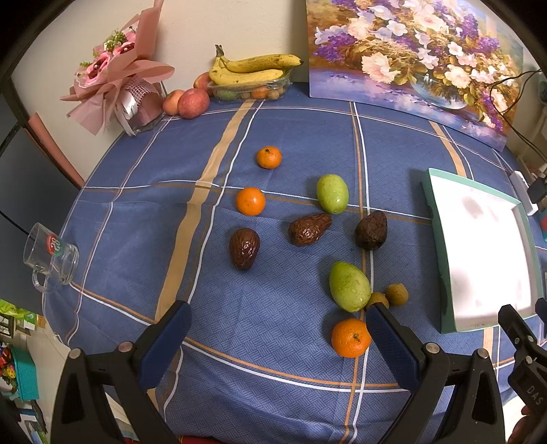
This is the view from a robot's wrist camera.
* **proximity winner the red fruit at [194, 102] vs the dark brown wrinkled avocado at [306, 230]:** the dark brown wrinkled avocado
